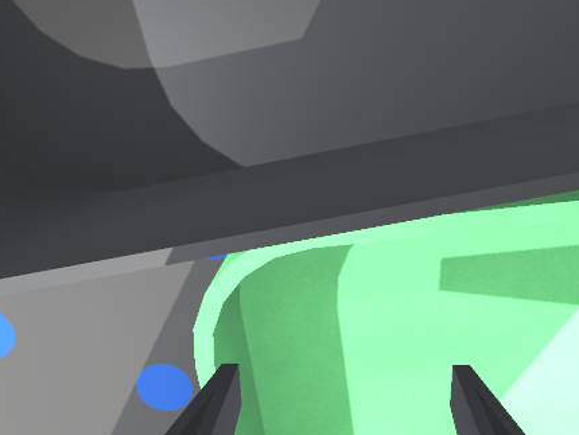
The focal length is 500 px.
Prompt: How far away does the point at (276, 96) sit from the point where this was shot?
Response: around 5.0 inches

Prompt: is the camera less than 3 inches away from the tray near (544, 329)
Response: nope

Prompt: Estimate depth: the point at (125, 123).
Response: around 5.3 inches

Prompt: How far does the point at (241, 120) lie from the point of view of this shot?
Response: around 5.1 inches

Prompt: Say the depth of the point at (76, 117).
Response: around 5.3 inches

Prompt: Depth of the point at (222, 206) from the viewer?
Response: around 3.9 inches

Prompt: Please report the distance between the lens and the point at (318, 272).
Response: around 5.6 inches

